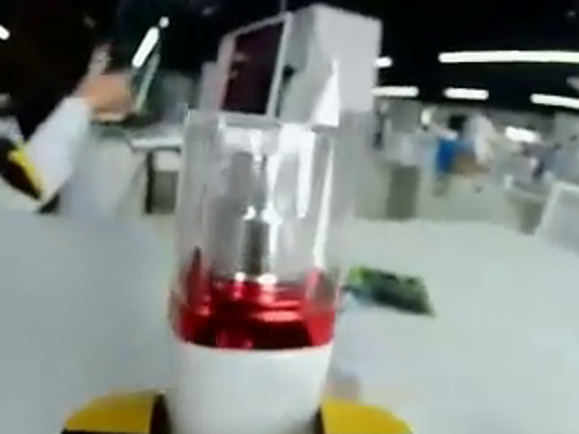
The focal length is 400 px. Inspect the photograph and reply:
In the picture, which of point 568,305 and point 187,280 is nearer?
point 187,280

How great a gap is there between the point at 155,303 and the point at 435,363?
0.246 metres

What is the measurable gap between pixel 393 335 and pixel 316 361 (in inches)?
10.91

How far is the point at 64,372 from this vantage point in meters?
0.213

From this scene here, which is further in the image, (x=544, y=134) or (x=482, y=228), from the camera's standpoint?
(x=544, y=134)

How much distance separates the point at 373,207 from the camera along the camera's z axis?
150.61 inches

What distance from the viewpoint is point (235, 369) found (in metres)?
0.080

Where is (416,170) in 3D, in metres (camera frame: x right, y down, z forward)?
(1.073, -0.389, 3.230)

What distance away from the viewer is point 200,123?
82 mm

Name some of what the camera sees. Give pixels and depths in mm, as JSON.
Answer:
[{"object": "white pump bottle", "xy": [252, 384], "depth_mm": 81}]

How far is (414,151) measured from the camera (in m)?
3.249

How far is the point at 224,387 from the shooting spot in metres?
0.081

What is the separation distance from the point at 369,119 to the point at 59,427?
4.816m

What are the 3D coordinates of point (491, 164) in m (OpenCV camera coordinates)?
(1.608, -0.406, 2.855)

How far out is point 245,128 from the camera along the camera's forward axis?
0.264 ft

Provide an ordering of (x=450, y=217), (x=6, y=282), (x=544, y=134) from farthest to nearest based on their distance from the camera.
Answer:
1. (x=544, y=134)
2. (x=450, y=217)
3. (x=6, y=282)

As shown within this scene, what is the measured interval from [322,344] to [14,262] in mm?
403

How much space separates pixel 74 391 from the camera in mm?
198
